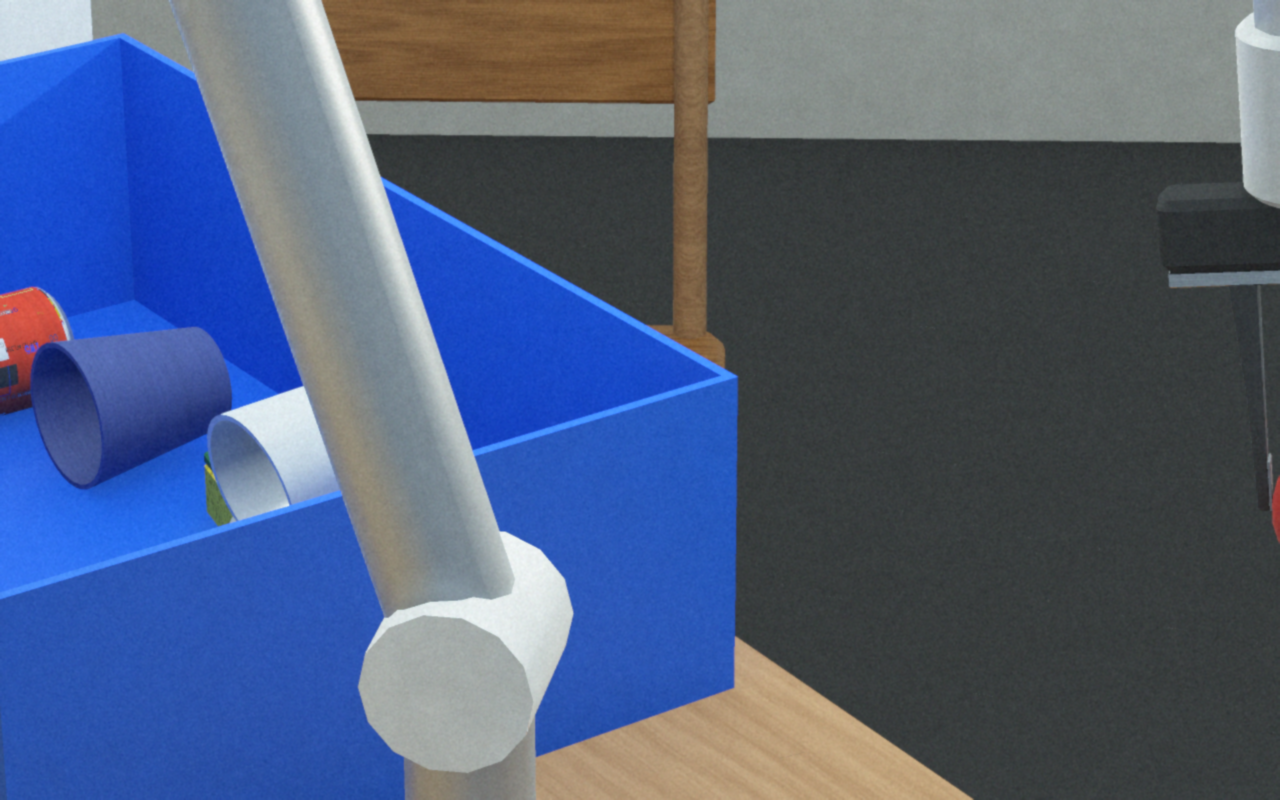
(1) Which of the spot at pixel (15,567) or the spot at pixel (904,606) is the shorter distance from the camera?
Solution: The spot at pixel (15,567).
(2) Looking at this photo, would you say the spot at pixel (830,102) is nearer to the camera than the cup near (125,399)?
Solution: Nope.
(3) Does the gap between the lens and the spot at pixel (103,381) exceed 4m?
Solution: Nope.
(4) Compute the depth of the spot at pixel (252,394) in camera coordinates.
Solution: Approx. 2.38m.
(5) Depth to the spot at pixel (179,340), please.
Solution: Approx. 2.27m.
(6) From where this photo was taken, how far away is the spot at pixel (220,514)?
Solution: Approx. 2.21m.
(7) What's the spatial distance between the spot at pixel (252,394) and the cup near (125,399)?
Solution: Approx. 0.16m.
